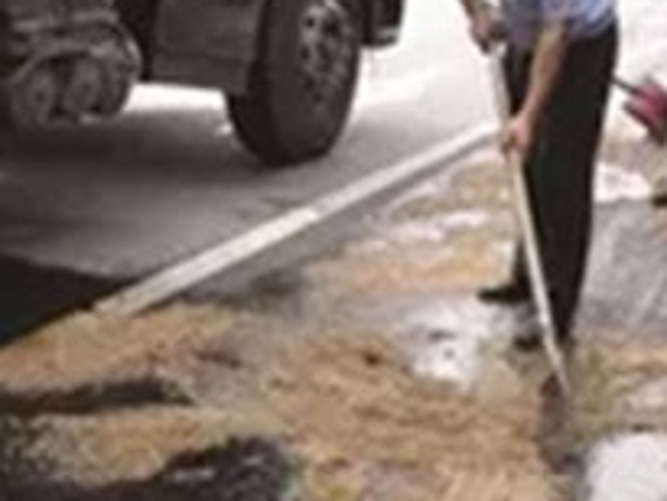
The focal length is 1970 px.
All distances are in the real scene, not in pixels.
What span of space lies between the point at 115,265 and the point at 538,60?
78.4 inches

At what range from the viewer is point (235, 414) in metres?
5.31

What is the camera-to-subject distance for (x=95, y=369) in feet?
18.9

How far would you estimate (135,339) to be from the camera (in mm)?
6022

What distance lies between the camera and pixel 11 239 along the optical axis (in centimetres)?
744

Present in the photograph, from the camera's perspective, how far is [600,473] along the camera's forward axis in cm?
493

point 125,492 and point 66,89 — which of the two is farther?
point 66,89

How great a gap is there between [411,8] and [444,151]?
728cm

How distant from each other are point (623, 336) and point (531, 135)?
791mm

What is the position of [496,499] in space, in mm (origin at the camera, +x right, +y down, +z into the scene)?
(387, 592, 4694)

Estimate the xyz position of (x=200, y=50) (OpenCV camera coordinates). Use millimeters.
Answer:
(-560, -845, 8383)

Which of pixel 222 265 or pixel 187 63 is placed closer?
pixel 222 265

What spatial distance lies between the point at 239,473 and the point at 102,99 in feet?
9.77

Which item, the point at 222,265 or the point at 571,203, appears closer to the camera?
the point at 571,203

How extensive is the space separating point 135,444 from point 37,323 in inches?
50.9

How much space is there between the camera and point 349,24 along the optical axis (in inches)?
365

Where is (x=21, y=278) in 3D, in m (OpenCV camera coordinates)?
(-1.05, 0.09, 6.85)

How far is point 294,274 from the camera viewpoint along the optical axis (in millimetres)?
6894

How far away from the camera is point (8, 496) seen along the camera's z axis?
15.6 feet

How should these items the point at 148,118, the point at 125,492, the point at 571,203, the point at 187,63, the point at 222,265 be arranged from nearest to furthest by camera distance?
the point at 125,492
the point at 571,203
the point at 222,265
the point at 187,63
the point at 148,118

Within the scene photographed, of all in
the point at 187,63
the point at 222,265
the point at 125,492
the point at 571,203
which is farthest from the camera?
the point at 187,63

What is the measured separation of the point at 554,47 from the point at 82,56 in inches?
90.7

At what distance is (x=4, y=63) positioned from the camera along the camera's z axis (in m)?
6.97
